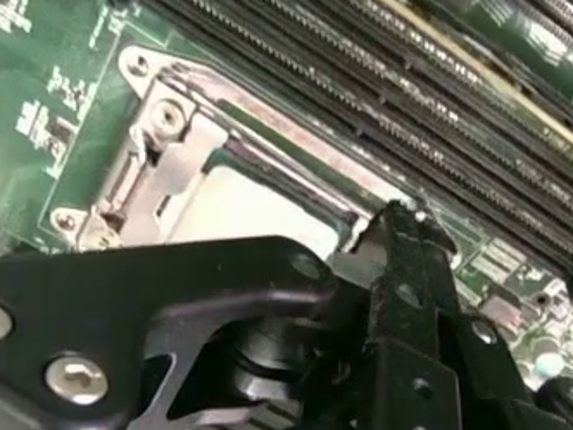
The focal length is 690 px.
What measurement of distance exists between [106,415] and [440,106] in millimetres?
120

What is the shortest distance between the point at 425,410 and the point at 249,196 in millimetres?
105

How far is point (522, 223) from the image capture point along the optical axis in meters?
0.18

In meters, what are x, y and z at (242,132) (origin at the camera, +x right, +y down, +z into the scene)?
(-0.011, -0.021, 0.177)

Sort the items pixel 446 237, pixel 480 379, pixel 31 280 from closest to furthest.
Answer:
pixel 31 280, pixel 480 379, pixel 446 237

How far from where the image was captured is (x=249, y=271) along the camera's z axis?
0.10 meters

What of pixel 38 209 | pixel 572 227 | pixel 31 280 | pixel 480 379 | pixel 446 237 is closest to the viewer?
pixel 31 280

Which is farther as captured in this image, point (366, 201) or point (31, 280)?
point (366, 201)

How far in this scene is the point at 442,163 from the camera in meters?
0.17

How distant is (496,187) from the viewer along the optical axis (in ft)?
0.56

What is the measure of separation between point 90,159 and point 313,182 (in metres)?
0.06

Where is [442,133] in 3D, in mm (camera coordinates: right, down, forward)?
(38, -20, 167)

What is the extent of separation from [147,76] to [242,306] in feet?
0.32

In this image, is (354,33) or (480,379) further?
(354,33)

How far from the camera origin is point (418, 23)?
0.515 feet

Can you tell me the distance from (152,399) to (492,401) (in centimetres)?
4.8

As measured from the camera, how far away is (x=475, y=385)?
100mm

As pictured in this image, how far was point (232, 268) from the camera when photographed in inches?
3.95

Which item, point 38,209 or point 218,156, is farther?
point 38,209

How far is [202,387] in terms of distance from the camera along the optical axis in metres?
0.10

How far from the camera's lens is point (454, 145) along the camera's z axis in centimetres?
16.8

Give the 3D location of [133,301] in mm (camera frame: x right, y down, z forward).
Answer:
(-19, 11, 86)

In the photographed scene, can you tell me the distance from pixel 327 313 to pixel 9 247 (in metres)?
0.14
